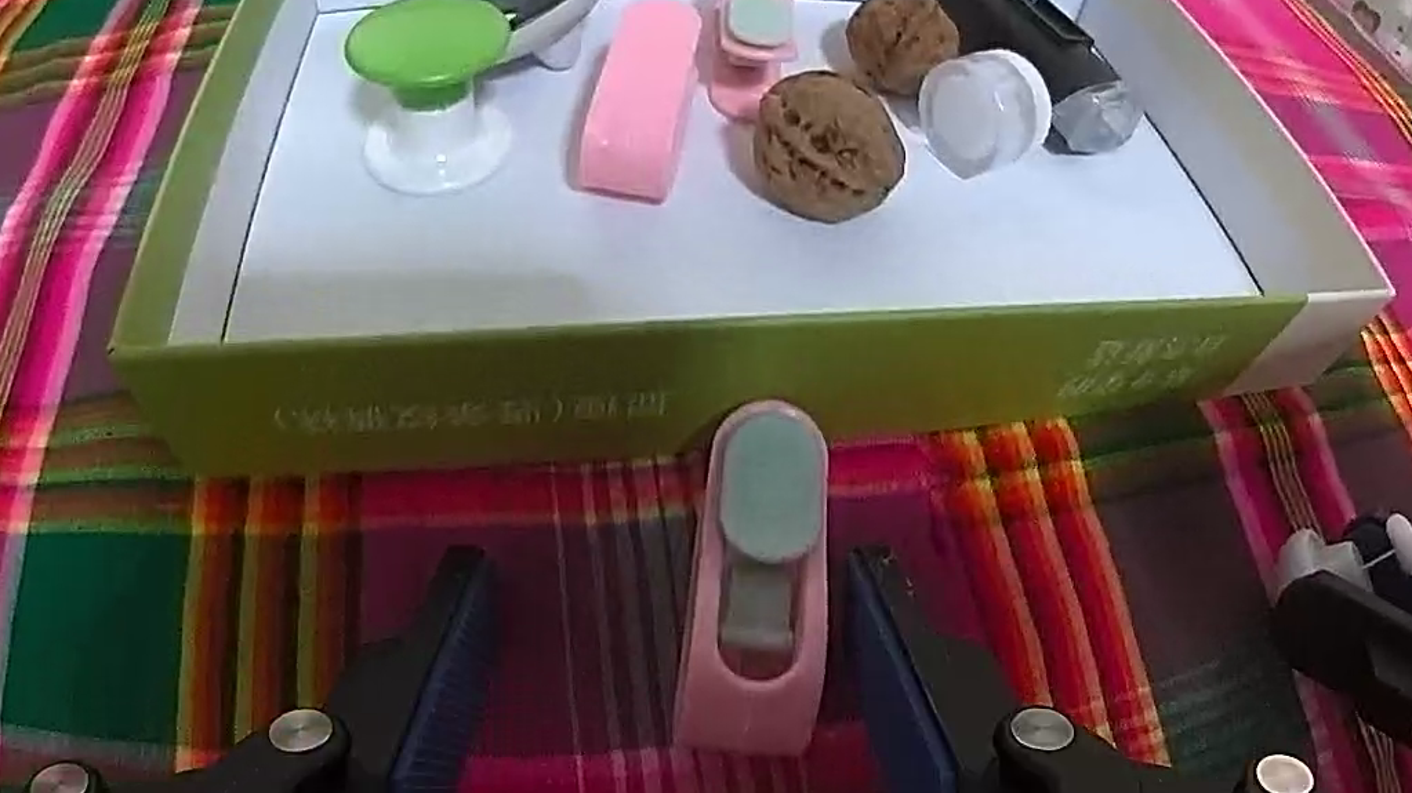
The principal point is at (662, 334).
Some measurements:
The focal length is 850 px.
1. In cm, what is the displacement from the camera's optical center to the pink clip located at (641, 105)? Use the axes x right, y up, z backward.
-0.5, 4.7, -16.0
